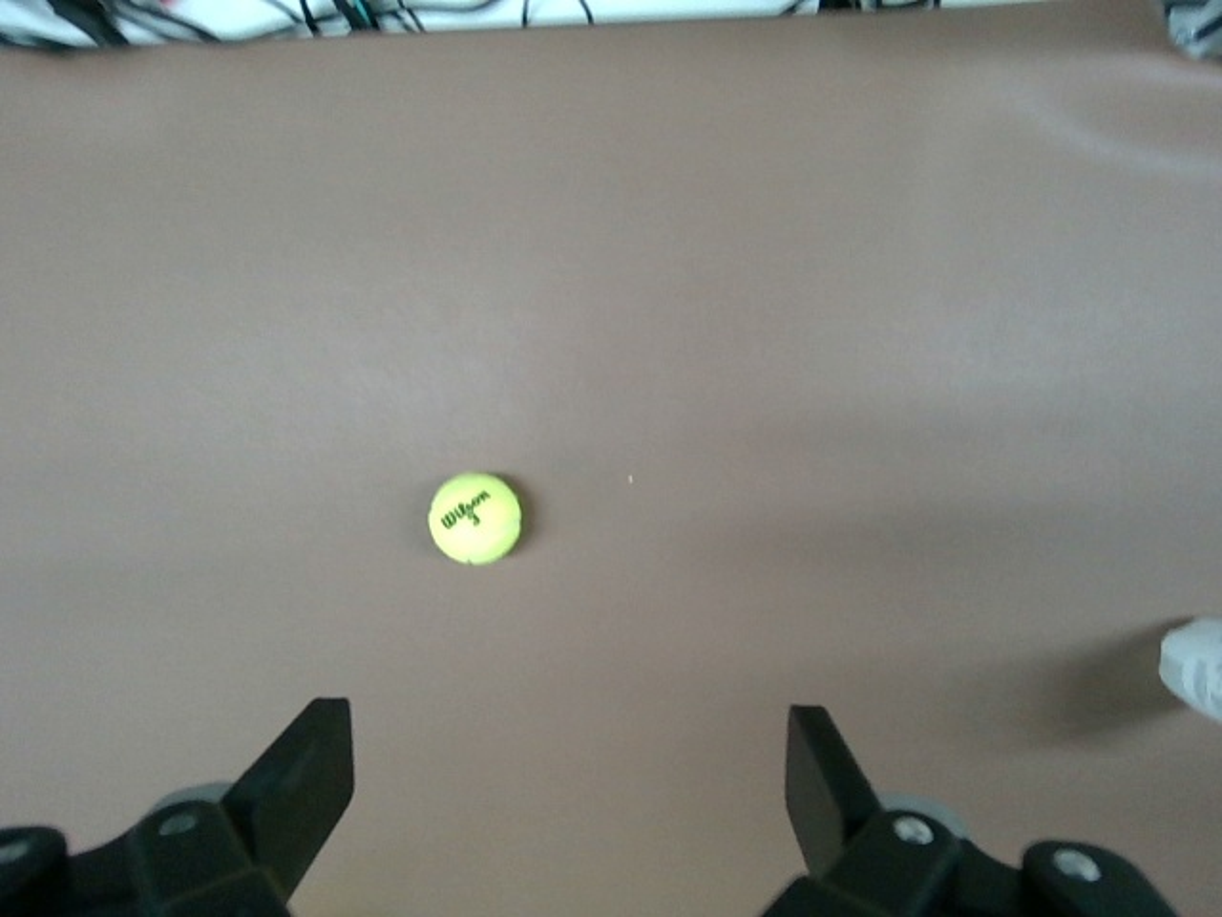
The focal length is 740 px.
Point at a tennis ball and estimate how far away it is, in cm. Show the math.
Position in the image: (478, 511)
Edge pixels: (428, 518), (520, 518)
Size in the image = 520 - 428 = 92 px
Physical size ≈ 6.8 cm
Distance = focal length × physical size / size in the image = 740 × 6.8 / 92 = 54.7 cm
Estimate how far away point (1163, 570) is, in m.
0.597
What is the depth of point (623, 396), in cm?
59.3
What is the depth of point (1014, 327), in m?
0.581
